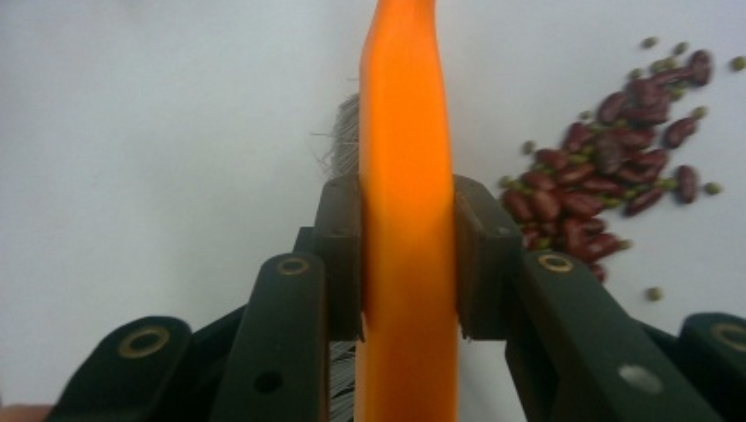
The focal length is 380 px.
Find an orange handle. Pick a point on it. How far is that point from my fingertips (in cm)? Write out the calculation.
Where the fingertips would meet: pixel (402, 233), depth ≈ 11.2 cm
Orange handle: pixel (405, 389), depth ≈ 8.3 cm
Ahead = object depth − fingertip depth = 8.3 − 11.2 = -2.9 cm
Right of the fingertips ≈ -0.2 cm
Down from the fingertips ≈ 3.2 cm
Total distance = √(ahead² + right² + down²) = √((-2.9)² + (-0.2)² + 3.2²) = 4.3 cm
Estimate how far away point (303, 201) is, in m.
0.161
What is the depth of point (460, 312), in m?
0.085
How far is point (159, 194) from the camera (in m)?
0.172
